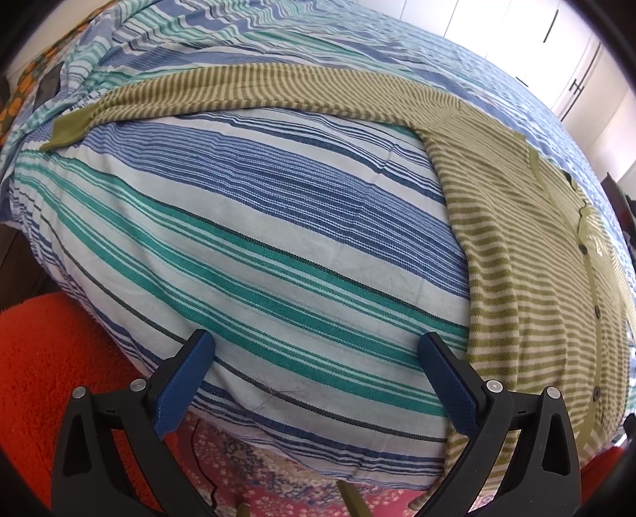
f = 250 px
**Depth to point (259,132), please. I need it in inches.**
6.0 in

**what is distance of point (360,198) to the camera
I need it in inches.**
5.2 in

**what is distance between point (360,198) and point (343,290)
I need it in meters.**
0.056 m

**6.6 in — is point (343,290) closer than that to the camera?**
yes

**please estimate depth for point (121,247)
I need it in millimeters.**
102 mm

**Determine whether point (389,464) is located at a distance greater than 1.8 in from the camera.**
yes

